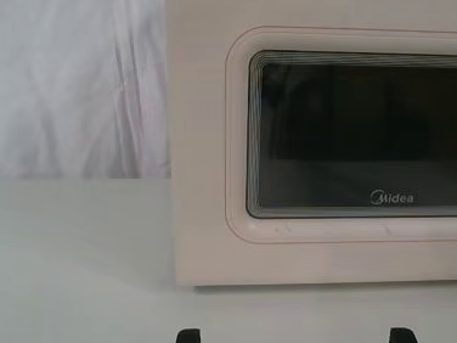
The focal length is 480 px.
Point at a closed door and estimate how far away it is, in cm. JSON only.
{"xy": [404, 136], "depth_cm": 35.7}
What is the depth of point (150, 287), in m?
0.415
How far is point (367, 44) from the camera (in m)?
0.321
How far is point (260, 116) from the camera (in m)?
0.338
